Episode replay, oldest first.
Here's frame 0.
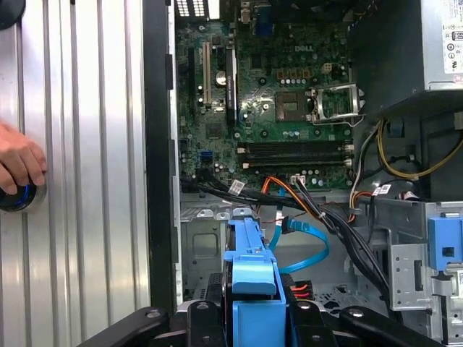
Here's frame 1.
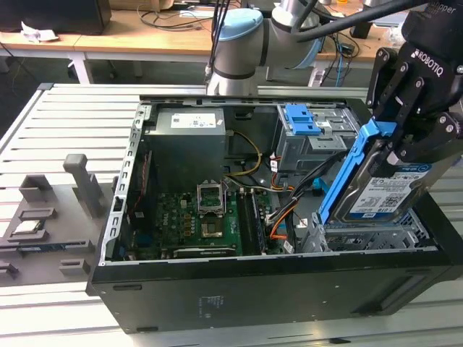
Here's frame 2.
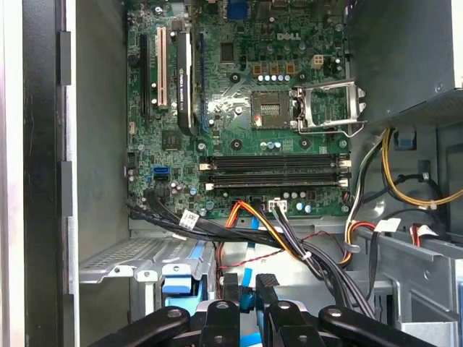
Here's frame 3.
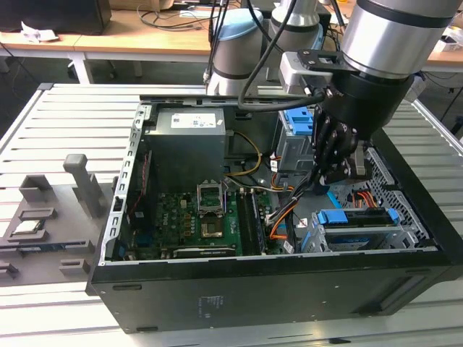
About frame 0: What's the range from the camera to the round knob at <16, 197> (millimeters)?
381
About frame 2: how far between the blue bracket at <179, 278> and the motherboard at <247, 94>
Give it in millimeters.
216
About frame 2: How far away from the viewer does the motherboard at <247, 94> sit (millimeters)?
319
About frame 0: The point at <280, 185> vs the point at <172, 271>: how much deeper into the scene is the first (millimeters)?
123
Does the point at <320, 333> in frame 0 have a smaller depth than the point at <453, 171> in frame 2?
Yes
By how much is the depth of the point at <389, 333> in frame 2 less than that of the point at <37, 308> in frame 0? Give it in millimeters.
318
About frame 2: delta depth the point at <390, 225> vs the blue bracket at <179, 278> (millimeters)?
65
